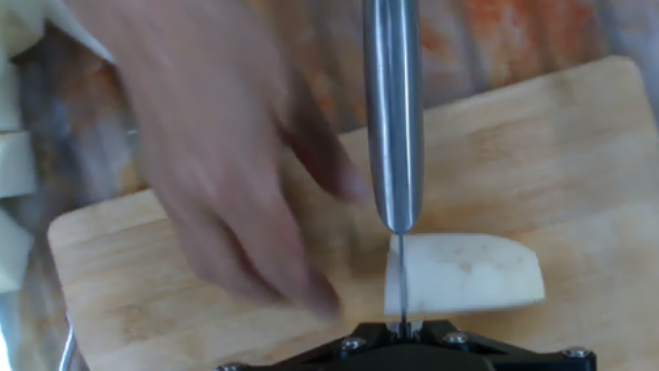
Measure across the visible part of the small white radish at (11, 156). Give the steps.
Physical size: about 3.4 cm
Edges: (11, 134), (11, 195)
Apparent size = 195 - 134 = 61 px
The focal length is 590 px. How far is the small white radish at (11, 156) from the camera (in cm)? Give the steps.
Depth = focal length * physical size / apparent size = 590 * 3.4 / 61 = 32.9 cm
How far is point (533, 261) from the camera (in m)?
0.269
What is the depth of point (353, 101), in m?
0.344
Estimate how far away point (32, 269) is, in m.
0.344
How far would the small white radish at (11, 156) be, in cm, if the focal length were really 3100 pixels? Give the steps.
Depth = focal length * physical size / apparent size = 3100 * 3.4 / 61 = 172.8 cm
